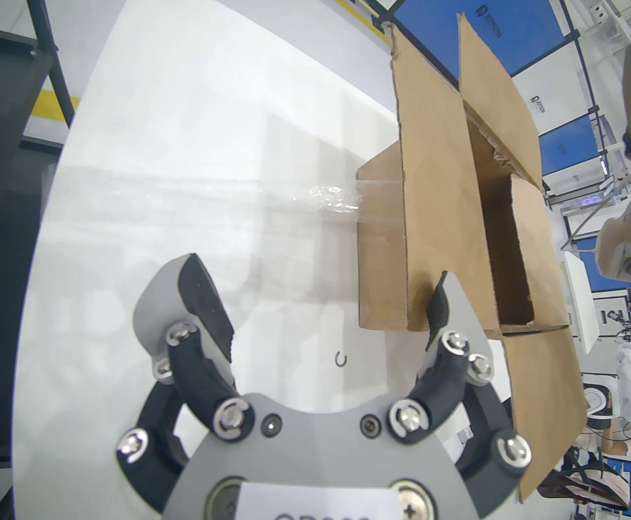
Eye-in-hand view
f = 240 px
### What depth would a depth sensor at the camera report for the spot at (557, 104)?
The spot at (557, 104) is at a depth of 260.1 centimetres.

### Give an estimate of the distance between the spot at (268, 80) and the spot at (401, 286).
The estimated distance from the spot at (401, 286) to the spot at (268, 80) is 31.3 centimetres.

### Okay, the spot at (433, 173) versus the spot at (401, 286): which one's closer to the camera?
For the spot at (433, 173) versus the spot at (401, 286), closer to the camera is the spot at (433, 173).

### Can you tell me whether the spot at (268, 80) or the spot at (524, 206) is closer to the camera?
Comparing how far the spot at (268, 80) and the spot at (524, 206) are from the camera, the nearer is the spot at (268, 80).

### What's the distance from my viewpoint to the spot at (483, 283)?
The camera depth at the spot at (483, 283) is 18.1 centimetres.

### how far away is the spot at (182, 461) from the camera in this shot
The distance from the camera to the spot at (182, 461) is 6.4 centimetres.

